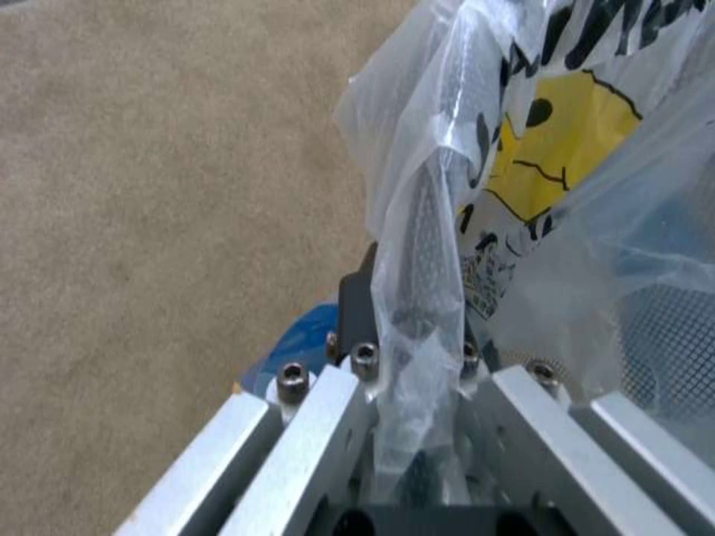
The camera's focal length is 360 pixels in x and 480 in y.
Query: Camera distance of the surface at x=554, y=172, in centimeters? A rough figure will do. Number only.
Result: 18
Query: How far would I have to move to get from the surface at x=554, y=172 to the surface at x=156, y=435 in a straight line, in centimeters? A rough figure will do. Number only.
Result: 43
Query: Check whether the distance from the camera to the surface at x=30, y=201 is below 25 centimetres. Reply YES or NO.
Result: NO
